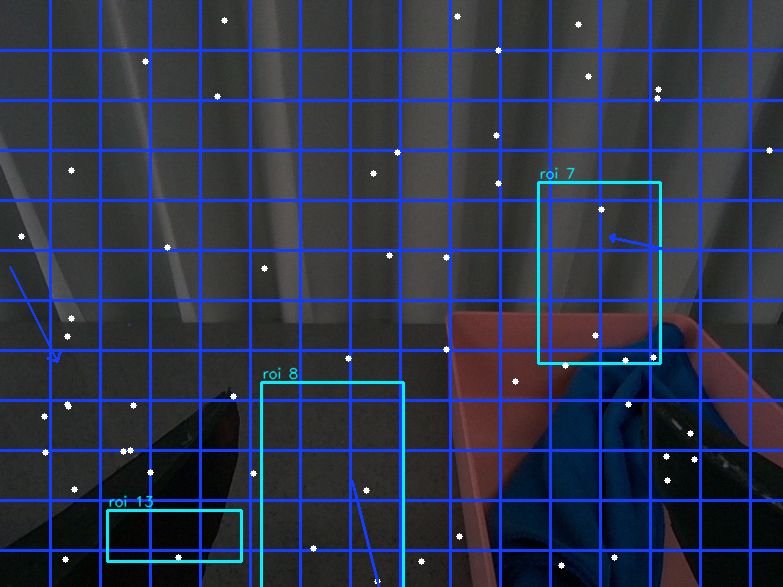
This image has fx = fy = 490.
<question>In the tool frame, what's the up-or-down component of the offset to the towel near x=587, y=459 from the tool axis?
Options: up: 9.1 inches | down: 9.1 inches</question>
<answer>down: 9.1 inches</answer>
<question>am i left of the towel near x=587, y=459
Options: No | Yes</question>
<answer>Yes</answer>
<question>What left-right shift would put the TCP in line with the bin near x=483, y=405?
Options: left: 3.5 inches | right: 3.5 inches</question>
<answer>right: 3.5 inches</answer>
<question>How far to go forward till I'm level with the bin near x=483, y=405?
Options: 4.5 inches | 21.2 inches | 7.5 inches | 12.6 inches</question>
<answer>12.6 inches</answer>
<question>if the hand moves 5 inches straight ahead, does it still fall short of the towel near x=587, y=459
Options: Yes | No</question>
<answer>Yes</answer>
